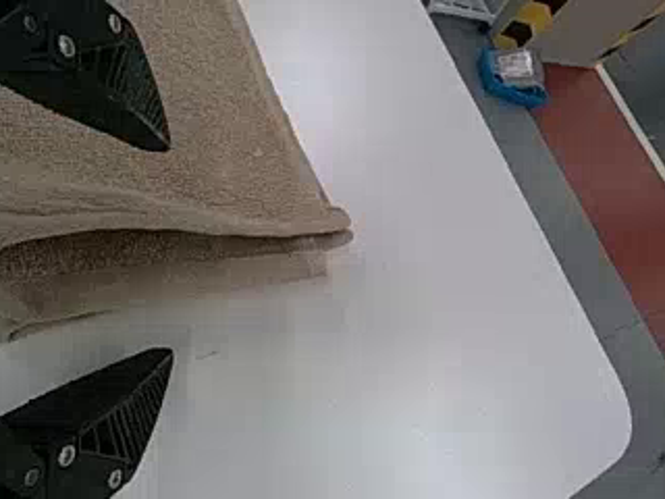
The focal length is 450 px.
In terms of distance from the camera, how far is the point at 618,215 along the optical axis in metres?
2.002

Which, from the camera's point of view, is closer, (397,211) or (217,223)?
(217,223)

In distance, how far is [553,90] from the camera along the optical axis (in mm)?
2244

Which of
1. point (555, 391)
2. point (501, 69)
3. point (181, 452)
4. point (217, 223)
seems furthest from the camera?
point (501, 69)

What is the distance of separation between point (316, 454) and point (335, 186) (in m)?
0.156

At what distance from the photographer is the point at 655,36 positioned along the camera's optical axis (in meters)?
3.295

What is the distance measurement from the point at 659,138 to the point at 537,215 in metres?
1.458

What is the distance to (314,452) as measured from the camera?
21.4cm

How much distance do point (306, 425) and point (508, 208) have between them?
0.232 meters

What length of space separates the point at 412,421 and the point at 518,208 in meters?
0.199

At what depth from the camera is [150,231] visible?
0.706 ft

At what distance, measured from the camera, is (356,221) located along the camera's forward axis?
0.926ft

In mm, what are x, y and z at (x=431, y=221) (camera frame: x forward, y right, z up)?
(310, 68, 19)

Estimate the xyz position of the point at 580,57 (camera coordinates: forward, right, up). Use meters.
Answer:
(2.357, 1.328, 1.029)

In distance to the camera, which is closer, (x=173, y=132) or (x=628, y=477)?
(x=173, y=132)

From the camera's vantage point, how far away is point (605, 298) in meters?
1.710

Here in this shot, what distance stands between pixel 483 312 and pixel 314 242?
124mm

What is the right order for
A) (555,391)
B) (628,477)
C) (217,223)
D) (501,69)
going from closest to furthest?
(217,223) → (555,391) → (628,477) → (501,69)

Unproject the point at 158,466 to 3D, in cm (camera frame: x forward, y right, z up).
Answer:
(18.6, -7.1, -8.9)

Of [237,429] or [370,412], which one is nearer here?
[237,429]

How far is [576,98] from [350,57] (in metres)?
2.426

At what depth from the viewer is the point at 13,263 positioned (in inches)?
7.30

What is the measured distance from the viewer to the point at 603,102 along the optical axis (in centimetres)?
243.0
